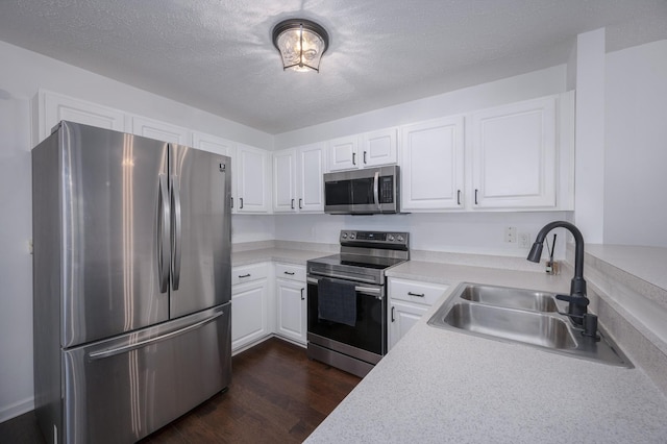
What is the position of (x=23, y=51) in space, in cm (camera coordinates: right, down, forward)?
(-206, -113, 179)

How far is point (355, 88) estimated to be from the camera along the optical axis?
229 centimetres

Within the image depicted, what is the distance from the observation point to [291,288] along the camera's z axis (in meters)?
2.67

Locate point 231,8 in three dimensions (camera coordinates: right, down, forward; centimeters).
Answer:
(-53, -111, 141)

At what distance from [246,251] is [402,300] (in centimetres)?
194

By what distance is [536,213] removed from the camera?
2074 millimetres

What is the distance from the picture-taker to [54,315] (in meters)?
1.38

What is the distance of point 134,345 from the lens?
4.91 ft

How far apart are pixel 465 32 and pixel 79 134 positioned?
7.14 feet

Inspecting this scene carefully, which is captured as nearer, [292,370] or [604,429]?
[604,429]

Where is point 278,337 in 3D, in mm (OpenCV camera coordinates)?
(-579, 1219, 2852)

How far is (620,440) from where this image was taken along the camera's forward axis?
511mm

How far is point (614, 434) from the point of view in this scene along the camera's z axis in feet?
1.73

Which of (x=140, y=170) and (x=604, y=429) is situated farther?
(x=140, y=170)

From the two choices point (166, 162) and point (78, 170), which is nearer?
point (78, 170)

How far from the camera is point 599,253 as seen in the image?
1.25 m

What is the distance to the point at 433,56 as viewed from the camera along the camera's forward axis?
185 cm

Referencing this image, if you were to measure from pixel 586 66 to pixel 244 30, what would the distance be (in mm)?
2054

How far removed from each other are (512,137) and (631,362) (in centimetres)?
152

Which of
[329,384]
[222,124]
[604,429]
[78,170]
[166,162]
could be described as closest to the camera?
[604,429]

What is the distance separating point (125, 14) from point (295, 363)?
8.78 feet

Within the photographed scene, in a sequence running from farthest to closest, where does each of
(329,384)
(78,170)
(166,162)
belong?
1. (329,384)
2. (166,162)
3. (78,170)

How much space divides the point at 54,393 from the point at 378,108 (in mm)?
3131
